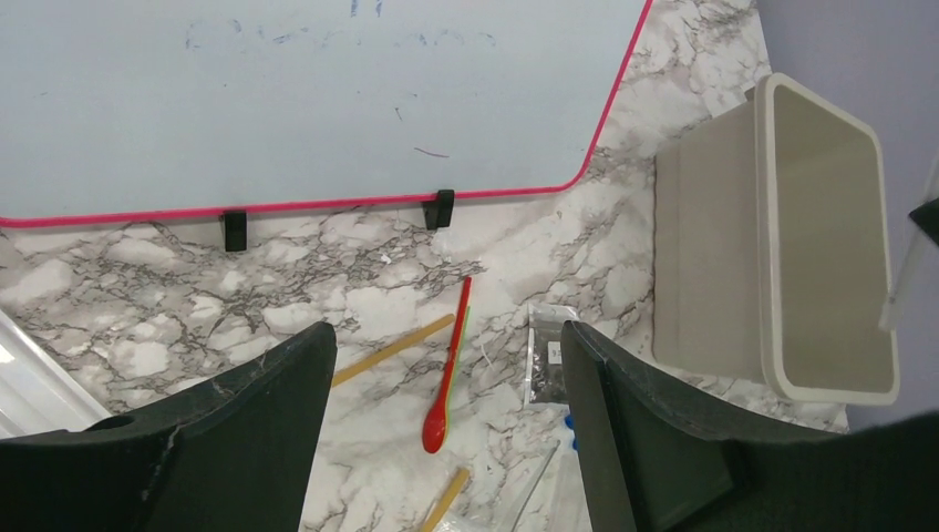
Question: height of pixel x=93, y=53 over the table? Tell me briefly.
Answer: It's 92 mm up.

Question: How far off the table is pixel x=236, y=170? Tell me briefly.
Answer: Its height is 47 mm.

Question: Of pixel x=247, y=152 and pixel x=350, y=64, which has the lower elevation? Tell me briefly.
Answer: It's pixel x=247, y=152.

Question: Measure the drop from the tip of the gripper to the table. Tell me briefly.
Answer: I'd estimate 230 mm.

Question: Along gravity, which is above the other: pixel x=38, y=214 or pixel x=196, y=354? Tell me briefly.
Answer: Pixel x=38, y=214 is higher.

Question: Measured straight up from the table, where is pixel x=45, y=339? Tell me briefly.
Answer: It's 0 mm up.

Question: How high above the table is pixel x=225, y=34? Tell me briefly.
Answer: Its height is 104 mm.

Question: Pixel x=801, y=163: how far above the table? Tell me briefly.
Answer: Its height is 77 mm.

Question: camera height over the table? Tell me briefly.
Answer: It's 366 mm up.

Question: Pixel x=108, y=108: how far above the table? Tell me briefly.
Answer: It's 73 mm up.

